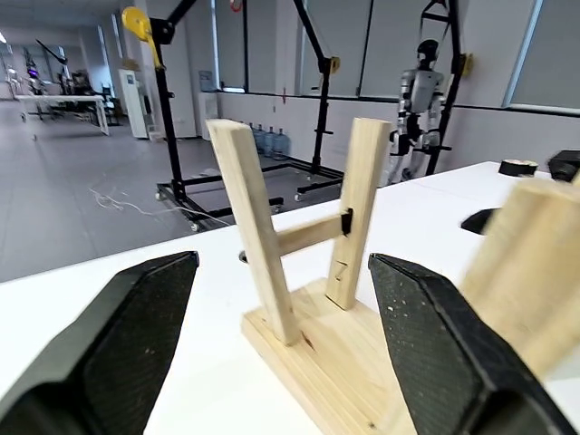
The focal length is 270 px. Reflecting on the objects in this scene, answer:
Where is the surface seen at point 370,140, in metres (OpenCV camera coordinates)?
(0.065, -0.078, 0.222)

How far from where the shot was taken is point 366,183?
9.51 inches

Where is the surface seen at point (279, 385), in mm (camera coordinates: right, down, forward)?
(-11, 149, 276)

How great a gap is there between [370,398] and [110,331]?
23.4 centimetres

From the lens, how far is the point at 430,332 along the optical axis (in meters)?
0.06

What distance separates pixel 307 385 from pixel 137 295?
0.712ft

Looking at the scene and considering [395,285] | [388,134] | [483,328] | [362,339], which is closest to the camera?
[483,328]

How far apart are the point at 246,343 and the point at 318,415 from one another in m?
0.12

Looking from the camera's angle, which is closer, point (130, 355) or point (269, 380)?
point (130, 355)

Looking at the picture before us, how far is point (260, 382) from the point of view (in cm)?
27.8

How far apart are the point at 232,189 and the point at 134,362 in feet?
0.49

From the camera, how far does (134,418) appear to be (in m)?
0.06

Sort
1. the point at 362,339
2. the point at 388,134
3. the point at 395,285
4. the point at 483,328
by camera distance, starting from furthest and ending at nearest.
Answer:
the point at 362,339 → the point at 388,134 → the point at 395,285 → the point at 483,328

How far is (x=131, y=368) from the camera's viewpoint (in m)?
0.06

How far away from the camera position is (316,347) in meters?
0.27

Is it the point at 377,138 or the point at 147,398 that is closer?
the point at 147,398

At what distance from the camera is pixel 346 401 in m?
0.23

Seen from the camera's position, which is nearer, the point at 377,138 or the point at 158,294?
the point at 158,294

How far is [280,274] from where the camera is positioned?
0.754ft

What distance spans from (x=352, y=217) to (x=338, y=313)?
11.9 cm

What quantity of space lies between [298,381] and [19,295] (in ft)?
1.30

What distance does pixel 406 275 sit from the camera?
7.6 cm

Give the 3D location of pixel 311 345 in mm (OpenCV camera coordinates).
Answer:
(21, 109, 276)
